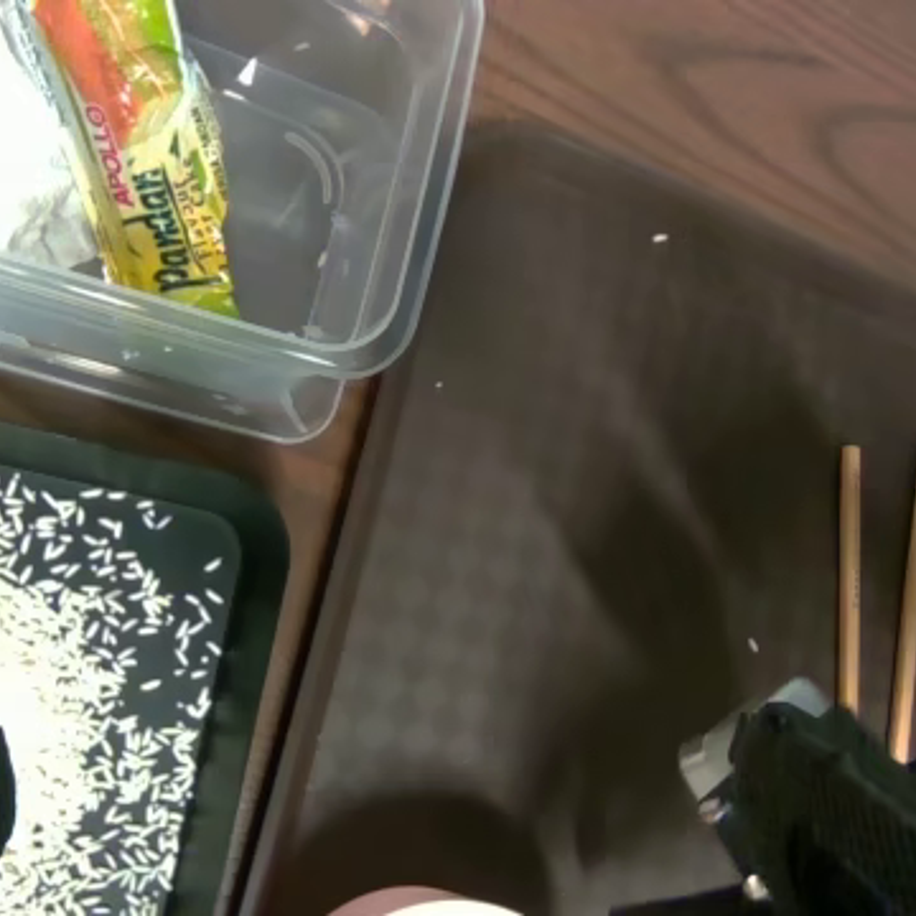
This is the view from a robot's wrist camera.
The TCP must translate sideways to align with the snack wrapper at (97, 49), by 8 cm to the left.
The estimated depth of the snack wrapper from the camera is 26 cm.
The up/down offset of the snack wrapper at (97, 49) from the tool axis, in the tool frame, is 7 cm up.
